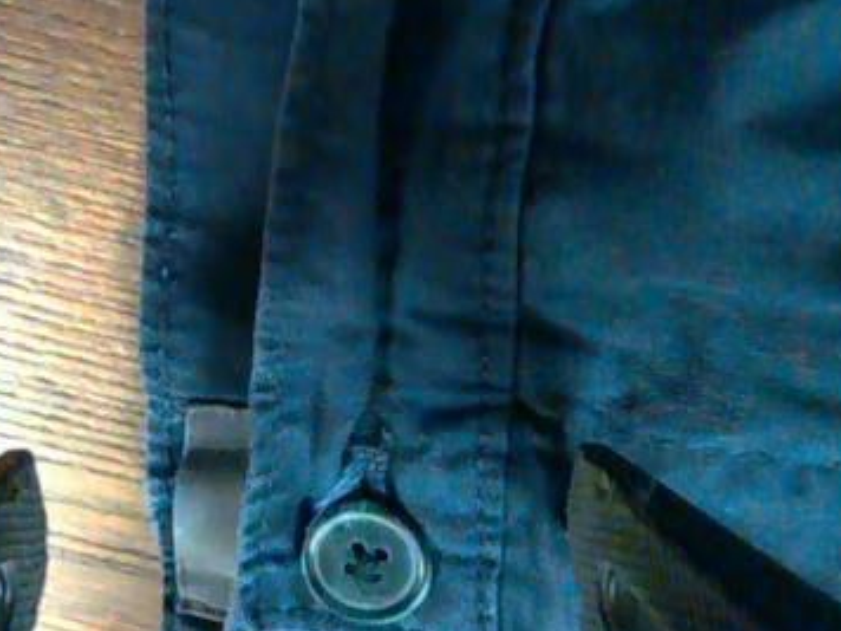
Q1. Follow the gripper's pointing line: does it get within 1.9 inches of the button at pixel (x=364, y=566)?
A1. Yes.

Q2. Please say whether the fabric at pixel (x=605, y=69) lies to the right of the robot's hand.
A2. Yes.

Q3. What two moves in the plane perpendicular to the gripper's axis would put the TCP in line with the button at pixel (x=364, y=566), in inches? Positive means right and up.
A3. 0.3, -0.8

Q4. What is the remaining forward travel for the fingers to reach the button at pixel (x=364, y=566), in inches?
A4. 0.2

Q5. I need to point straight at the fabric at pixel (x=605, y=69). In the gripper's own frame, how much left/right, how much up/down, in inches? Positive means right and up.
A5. 1.4, 1.9

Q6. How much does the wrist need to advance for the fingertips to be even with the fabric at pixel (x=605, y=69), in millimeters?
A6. 22

